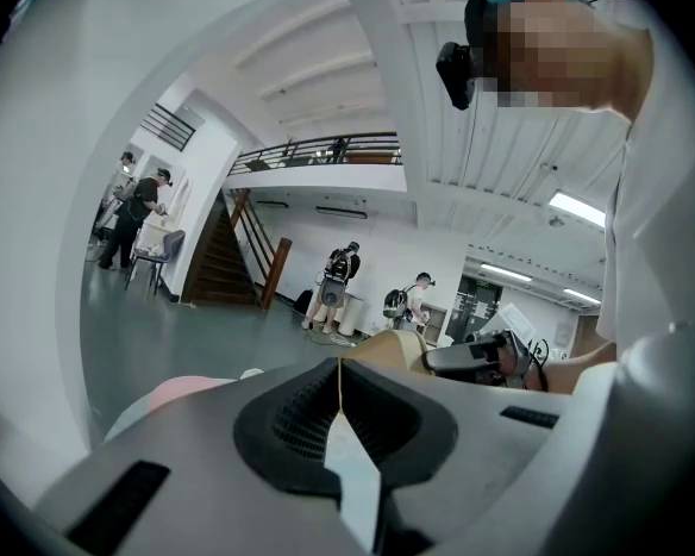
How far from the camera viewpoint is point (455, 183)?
208.7cm

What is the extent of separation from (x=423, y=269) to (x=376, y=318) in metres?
1.27

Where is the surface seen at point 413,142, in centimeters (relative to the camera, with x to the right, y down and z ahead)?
(67.8, -135.3, 148.8)

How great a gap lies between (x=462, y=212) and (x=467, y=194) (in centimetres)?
59.0

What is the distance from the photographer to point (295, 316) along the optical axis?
131.15 inches

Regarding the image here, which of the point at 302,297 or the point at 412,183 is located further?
the point at 302,297

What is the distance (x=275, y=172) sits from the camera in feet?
11.30

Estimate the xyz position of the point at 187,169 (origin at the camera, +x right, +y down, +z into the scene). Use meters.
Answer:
(-2.933, -1.985, 2.284)

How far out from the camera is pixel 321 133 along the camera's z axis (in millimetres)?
5017

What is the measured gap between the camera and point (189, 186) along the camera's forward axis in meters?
1.91

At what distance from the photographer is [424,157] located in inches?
69.80

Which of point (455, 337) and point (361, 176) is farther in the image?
point (455, 337)

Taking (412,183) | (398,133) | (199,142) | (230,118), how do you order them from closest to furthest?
(398,133) → (412,183) → (199,142) → (230,118)

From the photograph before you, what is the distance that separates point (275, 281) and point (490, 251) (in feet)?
14.97

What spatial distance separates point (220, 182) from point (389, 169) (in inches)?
92.16

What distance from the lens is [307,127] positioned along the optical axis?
5.32 meters

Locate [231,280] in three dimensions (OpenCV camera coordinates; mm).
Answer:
(-1930, 52, 2674)

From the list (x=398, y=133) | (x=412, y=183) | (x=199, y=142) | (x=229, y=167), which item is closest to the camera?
(x=398, y=133)

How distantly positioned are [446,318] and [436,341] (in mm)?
436

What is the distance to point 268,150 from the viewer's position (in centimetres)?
404.4

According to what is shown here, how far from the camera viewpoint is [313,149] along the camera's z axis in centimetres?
356.2

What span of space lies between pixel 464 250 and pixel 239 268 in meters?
4.25
